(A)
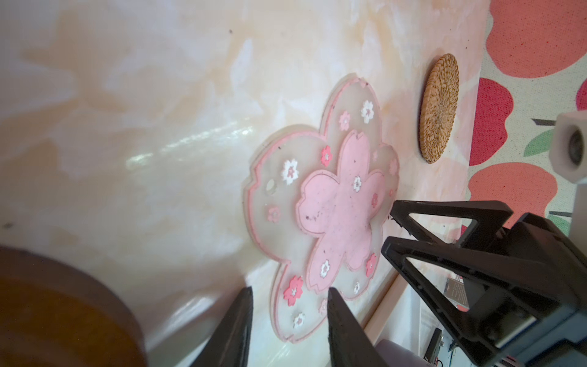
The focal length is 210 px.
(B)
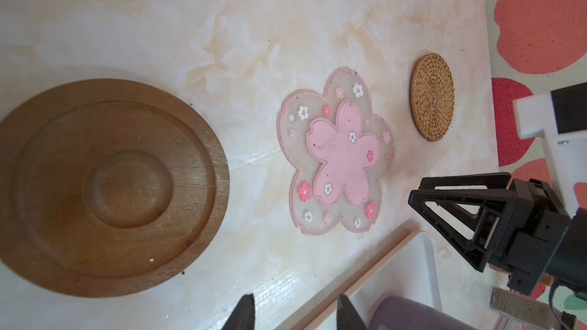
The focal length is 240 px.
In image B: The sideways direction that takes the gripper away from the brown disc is right.
